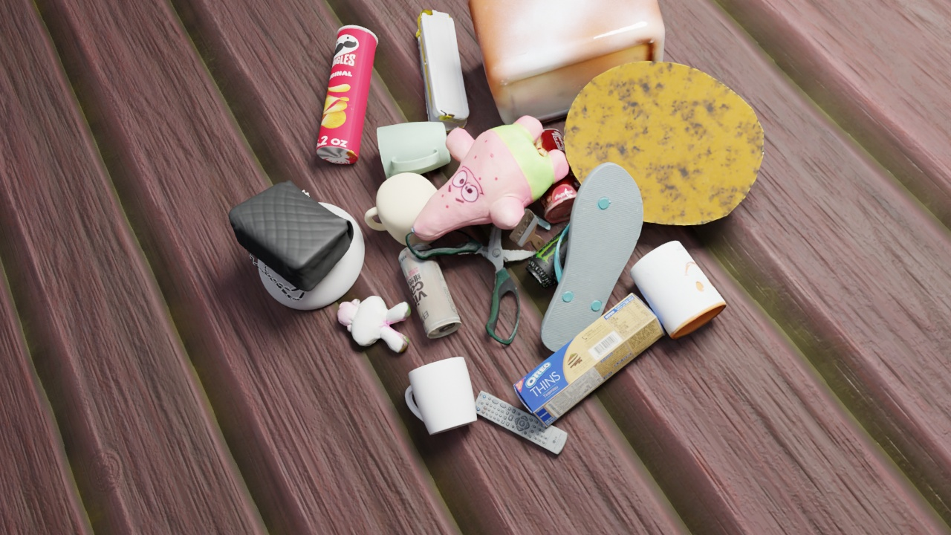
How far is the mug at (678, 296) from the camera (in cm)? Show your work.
Opposite edges: (651, 250), (702, 325)
True size parallel to the image plane: about 12.1 cm
Apparent size = sqrt((702 - 651)^2 + (325 - 250)^2) = 91 px
Focal length: about 680 px
Depth = focal length * true size / apparent size = 680 * 12.1 / 91 = 90.4 cm
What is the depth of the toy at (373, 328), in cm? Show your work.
Opposite edges: (337, 313), (410, 313)
True size parallel to the image plane: about 10.9 cm
Apparent size = 410 - 337 = 73 px
Depth = focal length * true size / apparent size = 680 * 10.9 / 73 = 101.5 cm
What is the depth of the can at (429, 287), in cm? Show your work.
Opposite edges: (406, 247), (442, 336)
True size parallel to the image plane: about 14.1 cm
Apparent size = sqrt((442 - 406)^2 + (336 - 247)^2) = 96 px
Depth = focal length * true size / apparent size = 680 * 14.1 / 96 = 99.9 cm
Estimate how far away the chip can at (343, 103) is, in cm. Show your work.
Opposite edges: (358, 25), (335, 164)
True size parallel to the image plane: about 23.2 cm
Apparent size = sqrt((358 - 335)^2 + (164 - 25)^2) = 141 px
Depth = focal length * true size / apparent size = 680 * 23.2 / 141 = 111.9 cm
